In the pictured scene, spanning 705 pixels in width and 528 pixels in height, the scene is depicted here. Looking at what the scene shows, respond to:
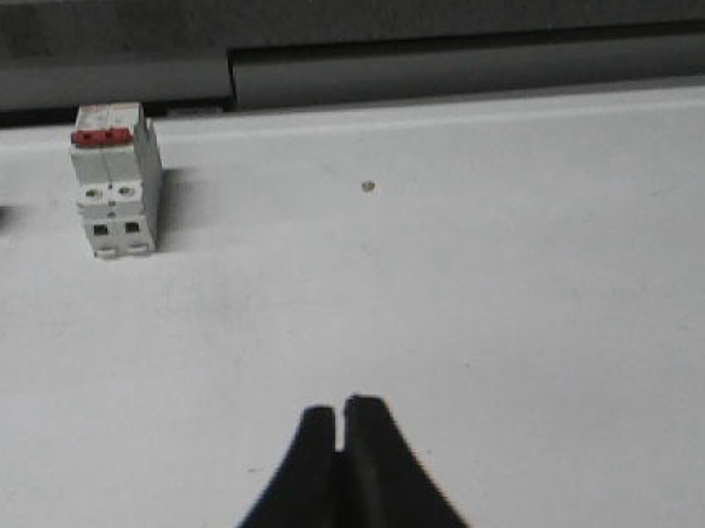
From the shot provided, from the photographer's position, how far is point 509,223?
0.493 meters

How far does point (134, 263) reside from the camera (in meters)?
0.472

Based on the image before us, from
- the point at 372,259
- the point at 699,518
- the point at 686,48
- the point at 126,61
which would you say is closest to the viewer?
the point at 699,518

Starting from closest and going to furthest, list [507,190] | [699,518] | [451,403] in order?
[699,518], [451,403], [507,190]

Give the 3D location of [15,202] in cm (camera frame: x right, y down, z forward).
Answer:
(-21.2, -3.9, 51.0)

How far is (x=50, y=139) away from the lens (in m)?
0.554

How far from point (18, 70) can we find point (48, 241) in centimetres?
14.0

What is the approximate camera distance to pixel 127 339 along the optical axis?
43.1cm

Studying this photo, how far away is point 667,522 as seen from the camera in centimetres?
35.5

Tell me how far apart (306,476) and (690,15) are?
54.1 centimetres

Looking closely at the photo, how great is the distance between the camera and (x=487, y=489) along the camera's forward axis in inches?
14.47

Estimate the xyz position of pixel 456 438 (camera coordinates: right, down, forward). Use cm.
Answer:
(4.9, 8.2, 38.6)

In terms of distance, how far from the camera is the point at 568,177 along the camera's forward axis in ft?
1.713

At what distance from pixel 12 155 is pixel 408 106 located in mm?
274

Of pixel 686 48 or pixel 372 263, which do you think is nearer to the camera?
pixel 372 263

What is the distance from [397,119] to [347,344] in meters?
0.205

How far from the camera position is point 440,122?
56.6 centimetres

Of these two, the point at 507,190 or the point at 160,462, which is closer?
the point at 160,462

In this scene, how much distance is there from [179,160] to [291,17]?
119 mm

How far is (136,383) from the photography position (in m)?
0.410

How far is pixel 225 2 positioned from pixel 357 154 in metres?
0.128

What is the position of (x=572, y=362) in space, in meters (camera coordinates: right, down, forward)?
(0.112, 0.050, 0.418)

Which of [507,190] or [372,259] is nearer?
[372,259]
